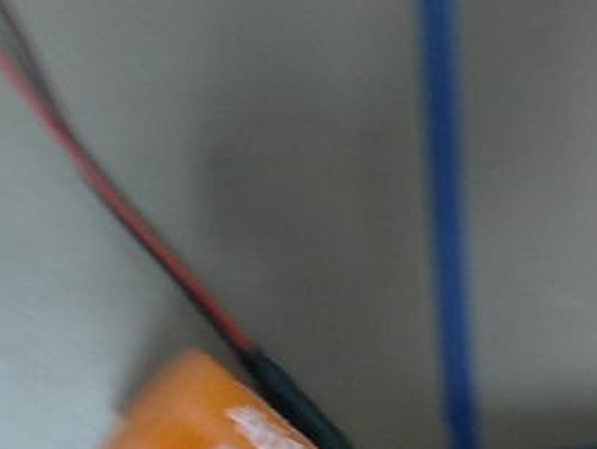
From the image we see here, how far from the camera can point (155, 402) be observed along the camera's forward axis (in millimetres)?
282

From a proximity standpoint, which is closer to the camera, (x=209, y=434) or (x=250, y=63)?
(x=209, y=434)

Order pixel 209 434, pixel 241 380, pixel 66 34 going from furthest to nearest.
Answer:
pixel 241 380 → pixel 66 34 → pixel 209 434

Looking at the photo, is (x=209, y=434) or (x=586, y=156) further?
(x=586, y=156)

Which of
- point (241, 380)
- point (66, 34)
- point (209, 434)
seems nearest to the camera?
point (209, 434)

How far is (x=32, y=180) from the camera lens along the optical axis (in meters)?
0.300

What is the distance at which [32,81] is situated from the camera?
29.6 cm

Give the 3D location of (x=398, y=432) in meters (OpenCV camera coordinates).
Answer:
(0.031, 0.065, 0.322)

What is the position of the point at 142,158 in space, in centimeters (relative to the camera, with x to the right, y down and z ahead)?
(-4.5, -1.9, 30.2)

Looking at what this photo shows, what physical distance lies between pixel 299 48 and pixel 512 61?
0.202 ft

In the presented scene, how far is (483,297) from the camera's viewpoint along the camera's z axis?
1.039ft

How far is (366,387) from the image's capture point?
318mm

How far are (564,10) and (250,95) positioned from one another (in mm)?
93

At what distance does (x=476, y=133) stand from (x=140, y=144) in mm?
98

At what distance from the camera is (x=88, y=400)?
0.313m

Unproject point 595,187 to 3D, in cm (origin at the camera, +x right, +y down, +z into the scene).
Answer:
(8.8, -1.1, 31.4)

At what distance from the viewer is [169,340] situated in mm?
311

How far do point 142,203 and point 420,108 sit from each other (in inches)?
3.36

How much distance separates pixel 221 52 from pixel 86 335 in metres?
0.092

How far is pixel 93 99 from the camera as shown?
0.978ft

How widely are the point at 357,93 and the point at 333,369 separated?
3.27 inches

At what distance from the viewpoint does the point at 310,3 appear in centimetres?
29.8

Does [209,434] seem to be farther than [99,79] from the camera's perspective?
No
